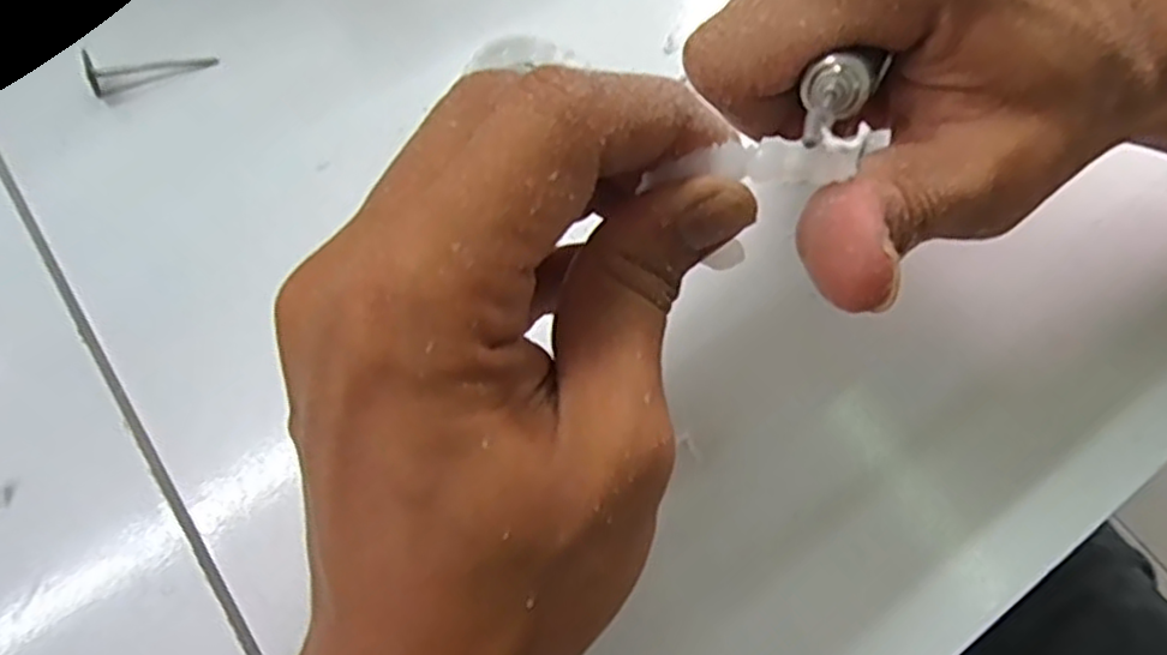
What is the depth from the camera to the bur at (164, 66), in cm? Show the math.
Edge pixels: (80, 53), (219, 62)
Real span parallel to the image plane ≈ 5.2 cm
Span in the image = √((219 − 80)² + (62 − 53)²) = 139 px
Focal length ≈ 790 px
Depth = focal length × real span / span in the image = 790 × 5.2 / 139 = 29.6 cm
